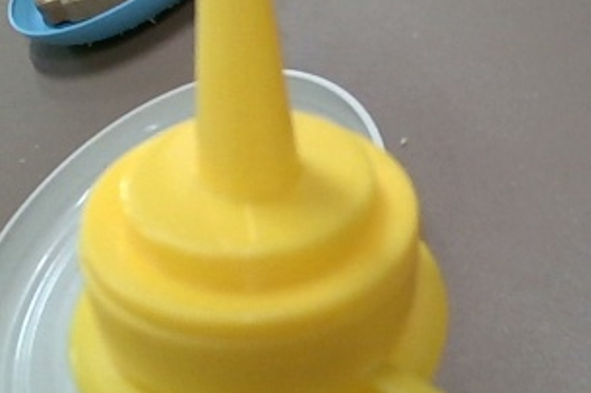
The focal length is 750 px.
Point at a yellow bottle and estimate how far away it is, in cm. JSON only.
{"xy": [258, 268], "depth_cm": 7.1}
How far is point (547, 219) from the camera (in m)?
0.253
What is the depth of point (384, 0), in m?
0.377
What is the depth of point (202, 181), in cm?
7.6
